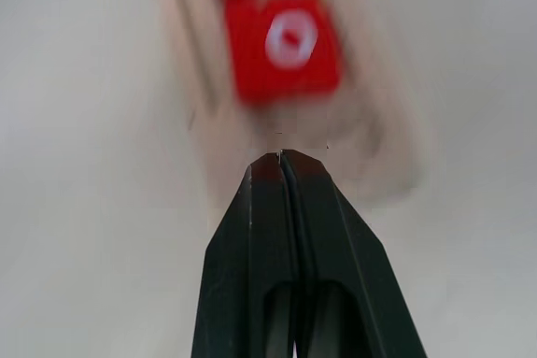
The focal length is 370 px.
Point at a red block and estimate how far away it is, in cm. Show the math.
Position in the image: (284, 49)
Endpoints: (231, 53), (335, 38)
Span in the image = sqrt((335 - 231)^2 + (53 - 38)^2) = 105 px
Physical span: about 3.3 cm
Distance from the camera = focal length * physical span / span in the image = 370 * 3.3 / 105 = 11.6 cm
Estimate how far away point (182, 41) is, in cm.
12.8
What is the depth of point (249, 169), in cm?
8.4
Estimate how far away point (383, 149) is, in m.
0.110
